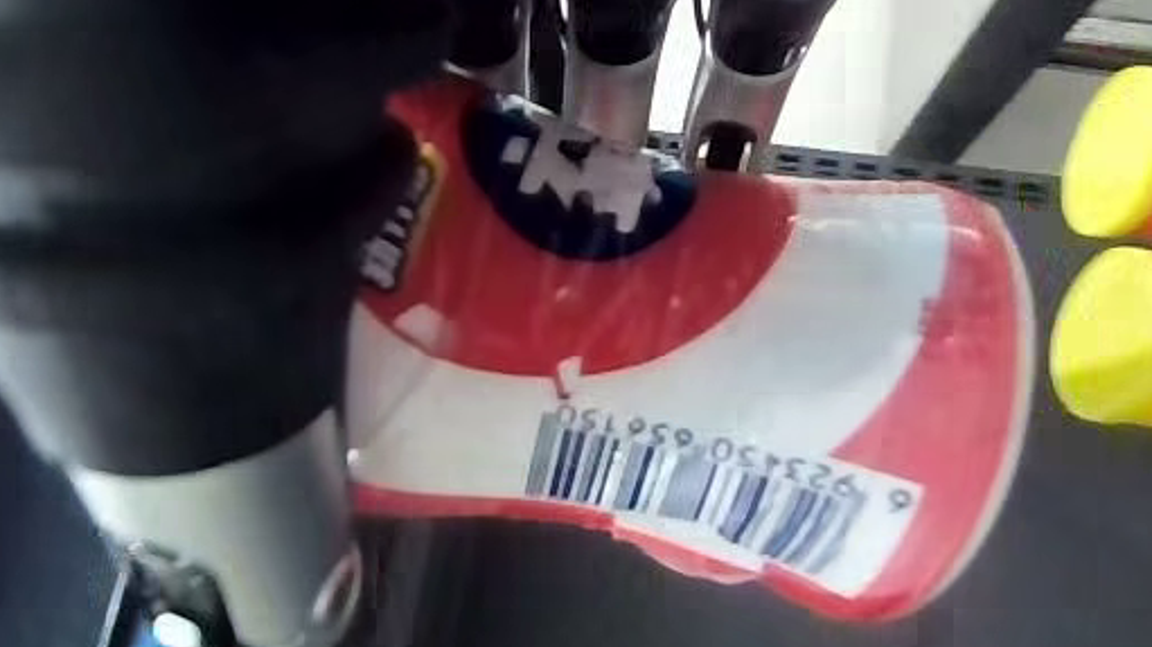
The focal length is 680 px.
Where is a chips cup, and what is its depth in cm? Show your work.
Location: (747, 397)
Endpoints: (646, 553), (730, 174)
Size in the image = √((730 − 646)² + (553 − 174)²) = 388 px
True size ≈ 5.3 cm
Distance from the camera = focal length × true size / size in the image = 680 × 5.3 / 388 = 9.3 cm
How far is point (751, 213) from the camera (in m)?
0.091
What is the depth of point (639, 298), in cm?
8.7
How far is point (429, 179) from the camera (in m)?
0.088
